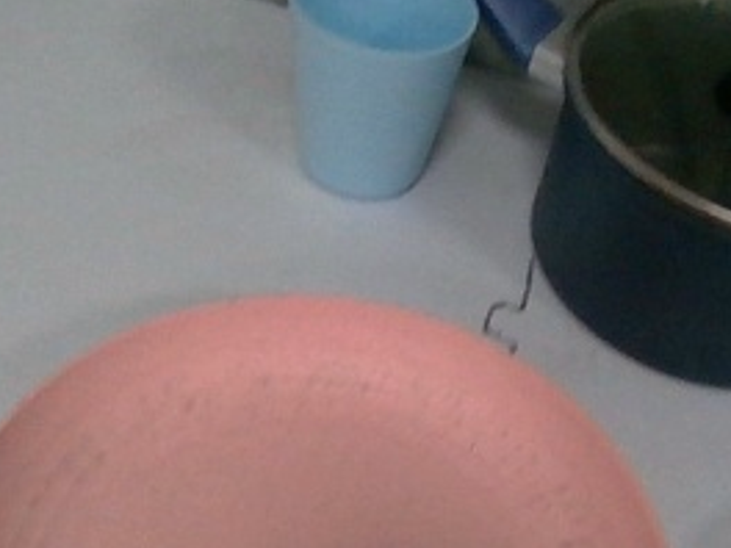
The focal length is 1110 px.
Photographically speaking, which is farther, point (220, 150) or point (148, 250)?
point (220, 150)

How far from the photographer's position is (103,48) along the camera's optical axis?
0.554 metres

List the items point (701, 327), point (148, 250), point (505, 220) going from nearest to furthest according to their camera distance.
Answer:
point (701, 327) < point (148, 250) < point (505, 220)

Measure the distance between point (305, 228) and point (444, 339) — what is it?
0.103 m

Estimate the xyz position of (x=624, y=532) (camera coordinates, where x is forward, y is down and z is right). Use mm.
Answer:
(358, 86, 87)

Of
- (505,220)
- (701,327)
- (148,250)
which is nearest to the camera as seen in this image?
(701,327)

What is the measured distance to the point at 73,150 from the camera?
0.500 metres

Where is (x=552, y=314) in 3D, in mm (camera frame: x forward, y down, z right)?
(469, 18, 80)

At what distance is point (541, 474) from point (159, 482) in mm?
133

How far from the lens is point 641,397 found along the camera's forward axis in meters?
0.441

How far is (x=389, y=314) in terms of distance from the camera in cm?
41.2

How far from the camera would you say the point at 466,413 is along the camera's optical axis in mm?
403

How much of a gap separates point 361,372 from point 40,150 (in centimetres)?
18.5

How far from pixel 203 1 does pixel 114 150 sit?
123 mm

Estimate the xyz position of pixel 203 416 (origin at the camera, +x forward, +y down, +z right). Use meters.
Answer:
(0.395, 0.051, -0.057)

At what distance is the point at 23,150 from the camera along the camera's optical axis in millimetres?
498

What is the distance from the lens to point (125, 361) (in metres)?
0.386

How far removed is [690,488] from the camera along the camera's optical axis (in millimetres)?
410

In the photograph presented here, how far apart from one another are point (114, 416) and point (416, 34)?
0.708ft

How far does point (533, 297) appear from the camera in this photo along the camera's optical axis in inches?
18.67

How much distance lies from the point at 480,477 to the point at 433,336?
0.056 metres
